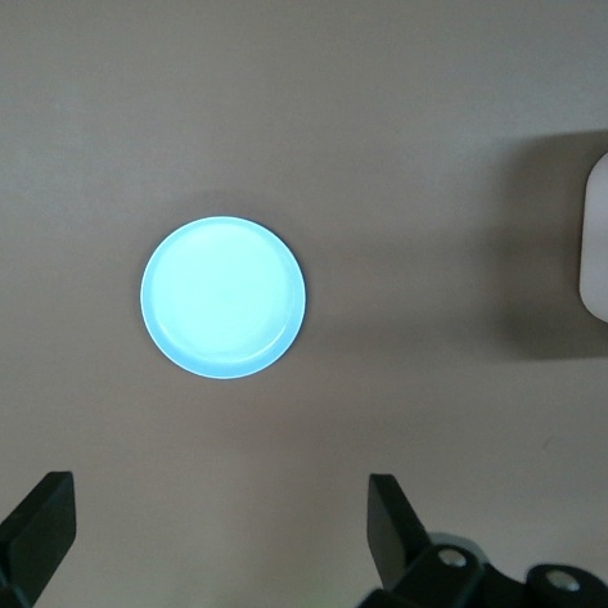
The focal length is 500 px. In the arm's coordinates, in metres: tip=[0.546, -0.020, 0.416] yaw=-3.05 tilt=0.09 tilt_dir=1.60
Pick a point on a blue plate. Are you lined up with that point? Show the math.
Blue plate: pixel (221, 297)
Going straight down, the gripper lands at: (245, 304)
Offset right in the picture ≈ -0.027 m
Offset up in the picture ≈ 0.009 m
Picture right, in the arm's axes = (cos(yaw), sin(yaw)) = (cos(-3.05), sin(-3.05)) = (-0.996, -0.091)
Picture up, in the arm's axes = (-sin(yaw), cos(yaw)) = (0.091, -0.996)
Move = offset right × picture right + offset up × picture up = -0.027 × (-0.996, -0.091) + 0.009 × (0.091, -0.996) = (0.028, -0.007) m
Goal = tip + move = (0.546, -0.020) + (0.028, -0.007) = (0.574, -0.027) m
Distance to move = √(0.028² + (-0.007)²) = 0.029 m
Lined up (within 0.02 m)? 0.029 ≥ 0.02, so no
